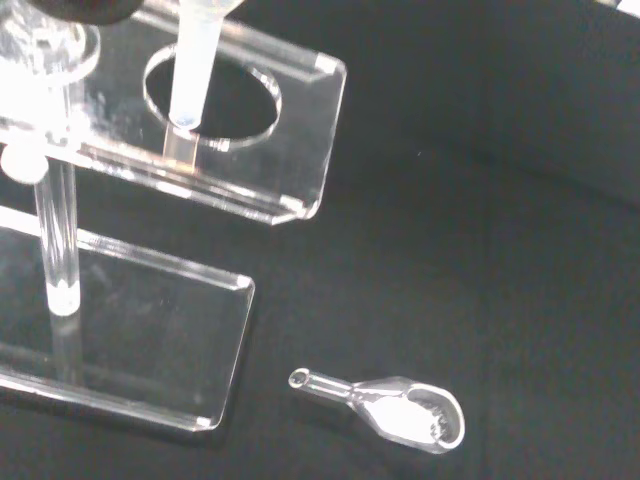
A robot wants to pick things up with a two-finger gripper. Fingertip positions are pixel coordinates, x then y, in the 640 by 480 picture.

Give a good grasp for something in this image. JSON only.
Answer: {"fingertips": [[368, 436], [381, 365]]}

